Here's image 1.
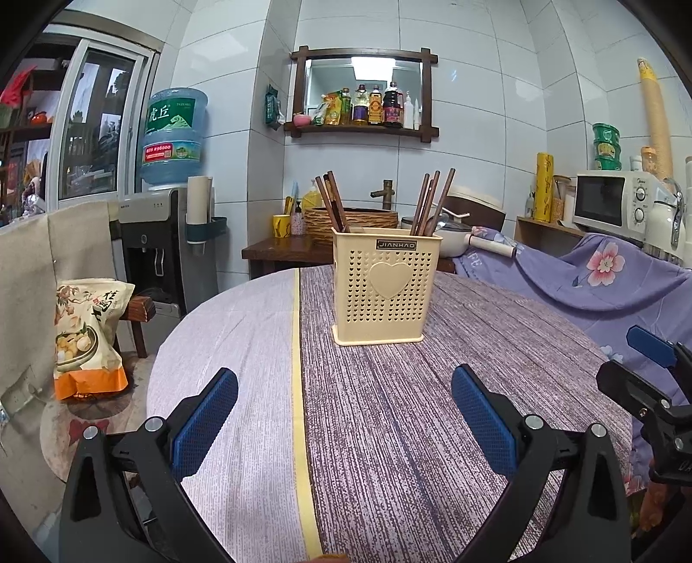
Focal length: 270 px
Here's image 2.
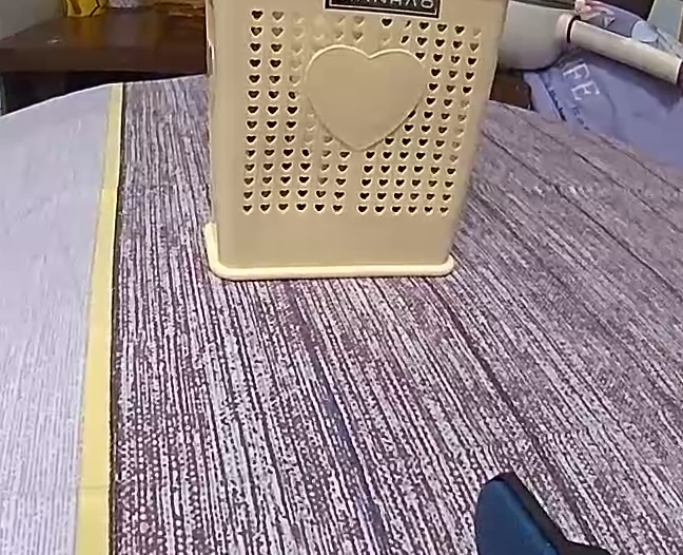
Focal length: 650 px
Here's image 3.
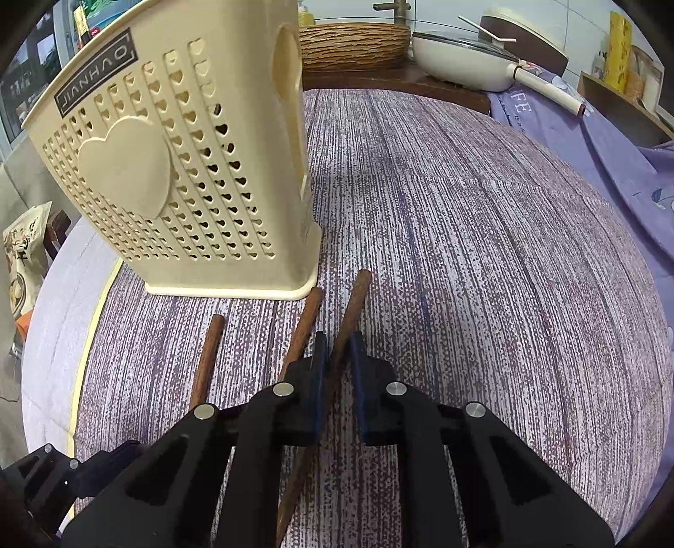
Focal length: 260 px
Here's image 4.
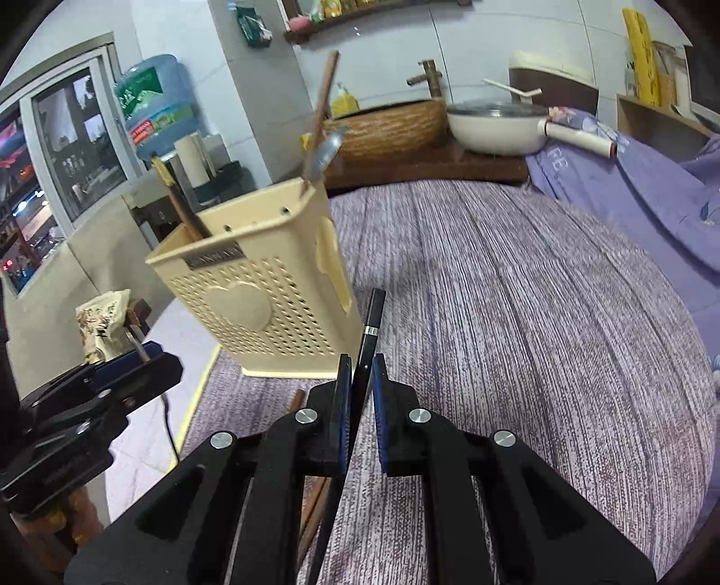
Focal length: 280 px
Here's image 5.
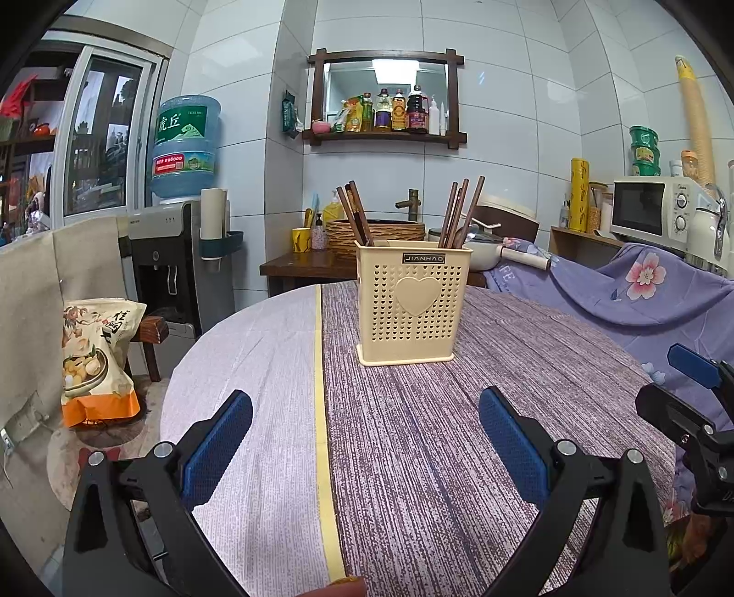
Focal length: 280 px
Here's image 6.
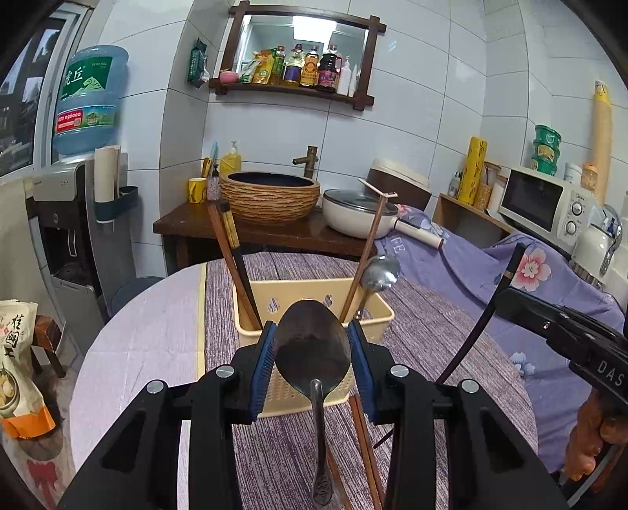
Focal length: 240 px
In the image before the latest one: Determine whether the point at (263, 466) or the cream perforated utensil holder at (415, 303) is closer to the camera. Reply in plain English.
The point at (263, 466) sits closer.
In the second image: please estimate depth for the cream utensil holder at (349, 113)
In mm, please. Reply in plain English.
Its depth is about 288 mm.
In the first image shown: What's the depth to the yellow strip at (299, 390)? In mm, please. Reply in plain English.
It's 272 mm away.
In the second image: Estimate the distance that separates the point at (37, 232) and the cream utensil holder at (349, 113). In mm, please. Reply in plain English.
Just about 189 mm.
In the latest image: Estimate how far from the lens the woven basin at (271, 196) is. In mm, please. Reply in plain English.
Maybe 724 mm.
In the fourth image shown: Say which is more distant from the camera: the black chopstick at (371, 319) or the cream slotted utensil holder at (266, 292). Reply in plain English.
The cream slotted utensil holder is more distant.
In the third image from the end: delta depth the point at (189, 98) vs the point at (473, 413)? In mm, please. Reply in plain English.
502 mm behind.
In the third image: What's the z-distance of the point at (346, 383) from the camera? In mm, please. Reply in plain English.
About 118 mm from the camera.
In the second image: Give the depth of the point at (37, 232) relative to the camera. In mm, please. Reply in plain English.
Its depth is about 337 mm.
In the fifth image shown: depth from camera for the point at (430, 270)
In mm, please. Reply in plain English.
The camera is 325 mm from the point at (430, 270).
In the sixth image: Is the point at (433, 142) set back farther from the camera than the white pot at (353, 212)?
Yes.
